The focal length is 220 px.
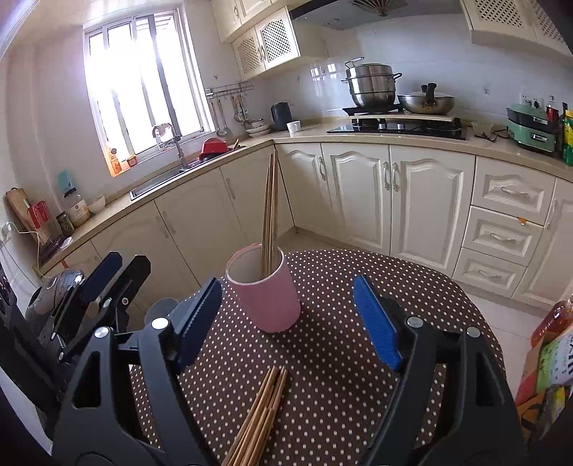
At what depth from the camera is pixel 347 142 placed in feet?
3.48

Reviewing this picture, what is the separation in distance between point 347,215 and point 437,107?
2.751ft

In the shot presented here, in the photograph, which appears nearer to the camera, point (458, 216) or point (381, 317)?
point (381, 317)

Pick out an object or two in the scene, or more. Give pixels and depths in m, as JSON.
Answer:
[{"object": "pink cup", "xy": [265, 289], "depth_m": 0.259}, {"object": "brown dotted tablecloth", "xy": [358, 343], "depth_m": 0.255}]

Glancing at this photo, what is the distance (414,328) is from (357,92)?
4.313 feet

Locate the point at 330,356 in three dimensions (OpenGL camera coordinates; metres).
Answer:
(0.056, -0.182, -0.250)

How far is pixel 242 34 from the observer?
138.6cm

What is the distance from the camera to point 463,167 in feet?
2.20

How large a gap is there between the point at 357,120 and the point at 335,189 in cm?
45.4

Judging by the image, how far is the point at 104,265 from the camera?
0.14 metres

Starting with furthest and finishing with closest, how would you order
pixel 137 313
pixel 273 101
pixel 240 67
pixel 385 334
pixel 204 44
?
pixel 273 101 → pixel 240 67 → pixel 204 44 → pixel 137 313 → pixel 385 334

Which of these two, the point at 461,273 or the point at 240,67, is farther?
the point at 240,67

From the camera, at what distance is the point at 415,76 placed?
1.03 m

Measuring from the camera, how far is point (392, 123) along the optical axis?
1026mm

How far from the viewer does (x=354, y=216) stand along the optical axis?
1298 millimetres

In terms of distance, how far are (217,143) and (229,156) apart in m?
0.25

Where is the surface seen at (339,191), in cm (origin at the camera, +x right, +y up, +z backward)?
(30.6, 17.5, -128.8)

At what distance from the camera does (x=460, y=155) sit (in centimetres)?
66.0
